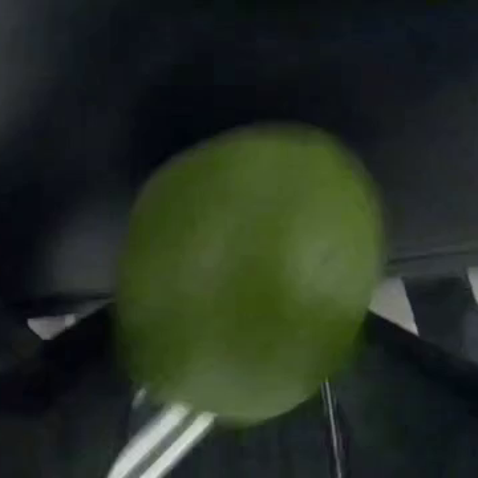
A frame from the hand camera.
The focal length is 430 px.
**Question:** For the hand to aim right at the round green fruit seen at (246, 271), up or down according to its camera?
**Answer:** Go up.

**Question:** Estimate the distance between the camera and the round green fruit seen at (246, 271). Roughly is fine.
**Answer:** Estimated at 74 millimetres.

